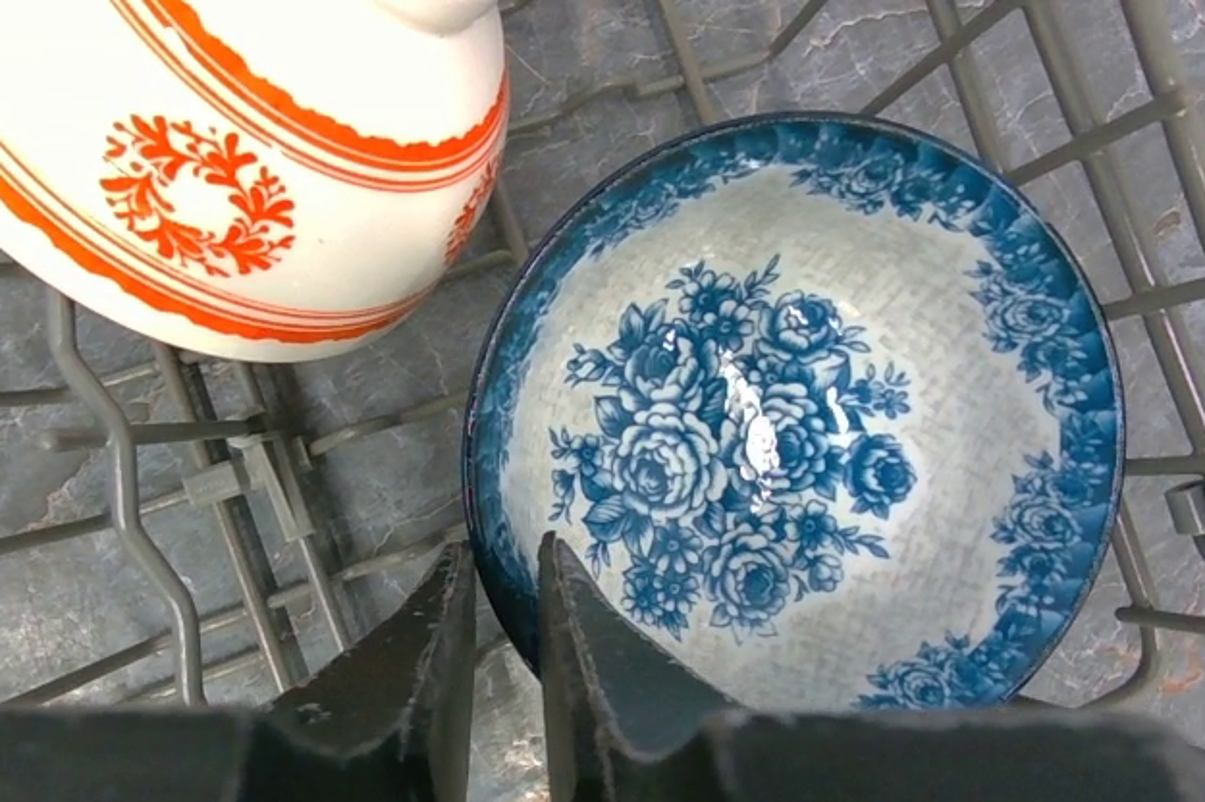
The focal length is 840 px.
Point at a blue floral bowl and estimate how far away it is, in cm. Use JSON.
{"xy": [803, 425], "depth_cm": 17.9}
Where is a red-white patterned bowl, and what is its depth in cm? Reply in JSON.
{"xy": [184, 176], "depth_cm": 11.2}
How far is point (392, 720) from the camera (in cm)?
7.3
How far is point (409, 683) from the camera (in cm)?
8.5
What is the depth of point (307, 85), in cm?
11.3
